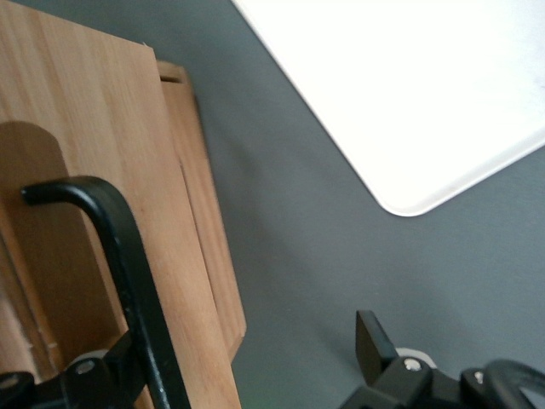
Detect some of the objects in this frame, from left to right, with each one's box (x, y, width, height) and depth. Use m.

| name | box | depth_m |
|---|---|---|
| wooden box | [0, 1, 245, 407] | 0.153 |
| white tray | [232, 0, 313, 216] | 0.321 |

